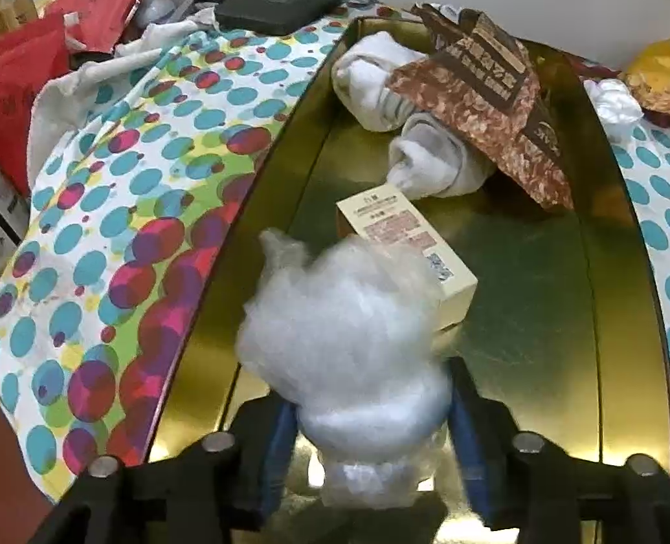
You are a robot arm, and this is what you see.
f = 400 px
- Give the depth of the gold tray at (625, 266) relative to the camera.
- Around 13.2 centimetres.
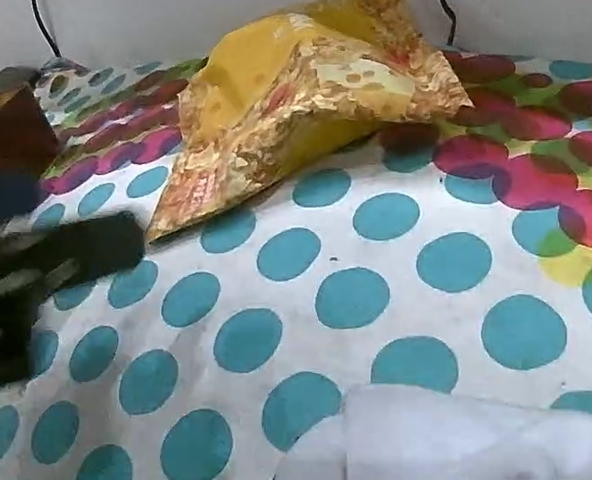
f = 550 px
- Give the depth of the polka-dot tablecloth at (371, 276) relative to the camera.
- Around 17.4 centimetres.
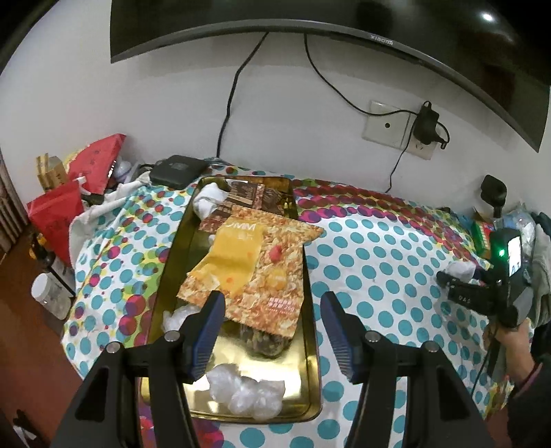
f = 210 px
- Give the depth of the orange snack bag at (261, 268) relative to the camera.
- Around 19.9 centimetres.
